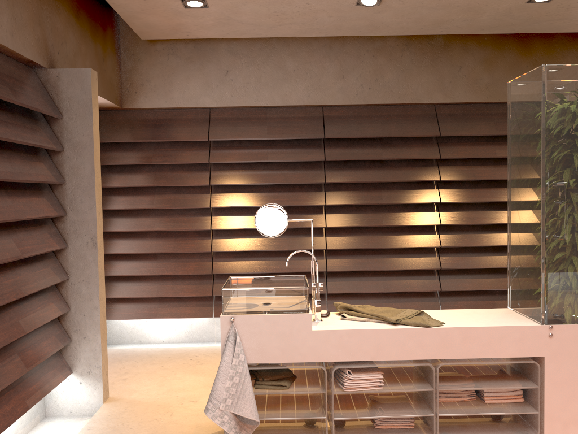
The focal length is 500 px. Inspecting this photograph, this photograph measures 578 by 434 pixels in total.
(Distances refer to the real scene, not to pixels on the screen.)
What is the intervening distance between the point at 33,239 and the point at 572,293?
270 centimetres

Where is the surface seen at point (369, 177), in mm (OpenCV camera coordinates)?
(691, -334, 4268)

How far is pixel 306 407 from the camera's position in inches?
97.2

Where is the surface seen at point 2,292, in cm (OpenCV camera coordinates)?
(-132, 35, 231)

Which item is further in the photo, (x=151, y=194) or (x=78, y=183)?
(x=151, y=194)

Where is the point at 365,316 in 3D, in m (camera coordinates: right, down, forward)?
(0.38, 0.49, 2.48)

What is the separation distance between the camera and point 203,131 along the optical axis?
14.0 feet

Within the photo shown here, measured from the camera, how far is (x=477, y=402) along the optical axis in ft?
8.16

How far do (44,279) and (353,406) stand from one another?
1764 mm

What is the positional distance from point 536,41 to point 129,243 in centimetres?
390

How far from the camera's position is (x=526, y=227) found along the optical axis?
96.7 inches

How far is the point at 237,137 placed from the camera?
423 centimetres

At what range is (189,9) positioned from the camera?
338 centimetres

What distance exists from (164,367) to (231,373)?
1.58m

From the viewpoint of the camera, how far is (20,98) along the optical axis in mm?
2490

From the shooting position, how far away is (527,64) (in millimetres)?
4299

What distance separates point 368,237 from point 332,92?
4.20ft

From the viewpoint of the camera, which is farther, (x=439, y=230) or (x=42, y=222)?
(x=439, y=230)

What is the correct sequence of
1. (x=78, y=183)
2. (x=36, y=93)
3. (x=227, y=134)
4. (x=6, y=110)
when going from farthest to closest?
(x=227, y=134) > (x=78, y=183) > (x=36, y=93) > (x=6, y=110)

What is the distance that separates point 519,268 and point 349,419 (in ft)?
3.73

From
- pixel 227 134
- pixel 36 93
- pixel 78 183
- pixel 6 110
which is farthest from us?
pixel 227 134

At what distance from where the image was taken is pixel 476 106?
4.38 m

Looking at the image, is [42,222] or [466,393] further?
[42,222]
